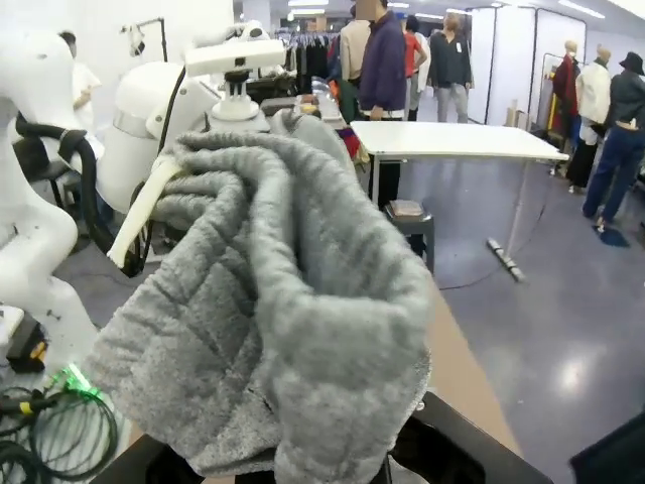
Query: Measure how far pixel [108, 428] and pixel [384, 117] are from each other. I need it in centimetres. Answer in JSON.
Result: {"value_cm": 237.5}
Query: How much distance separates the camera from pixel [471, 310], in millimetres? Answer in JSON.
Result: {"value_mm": 1948}
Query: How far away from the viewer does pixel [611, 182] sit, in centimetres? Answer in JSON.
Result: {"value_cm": 245.1}
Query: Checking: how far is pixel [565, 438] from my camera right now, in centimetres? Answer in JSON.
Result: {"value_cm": 120.0}
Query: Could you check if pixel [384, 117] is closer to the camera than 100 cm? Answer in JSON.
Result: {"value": false}
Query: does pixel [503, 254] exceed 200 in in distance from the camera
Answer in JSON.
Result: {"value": false}
